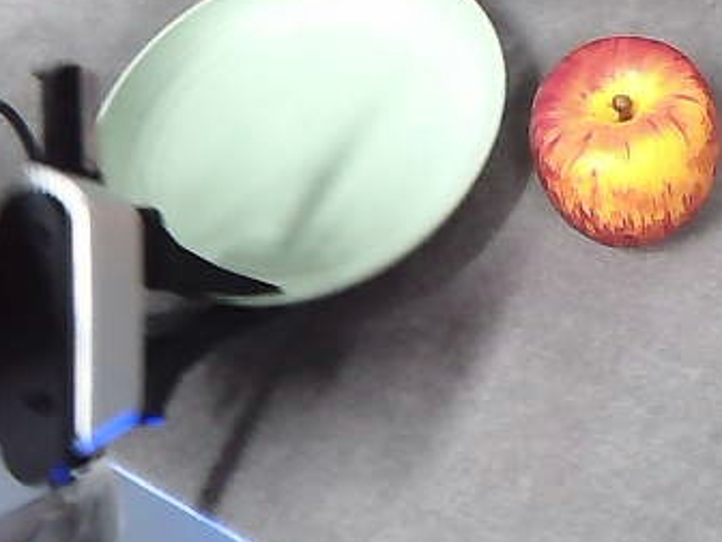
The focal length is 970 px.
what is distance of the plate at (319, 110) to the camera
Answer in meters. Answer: Approx. 0.471 m.
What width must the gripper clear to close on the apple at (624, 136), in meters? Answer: Approx. 0.068 m.
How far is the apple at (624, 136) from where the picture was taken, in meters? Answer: Approx. 0.340 m.
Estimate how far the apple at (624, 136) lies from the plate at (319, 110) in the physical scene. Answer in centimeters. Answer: Approx. 18.5 cm.
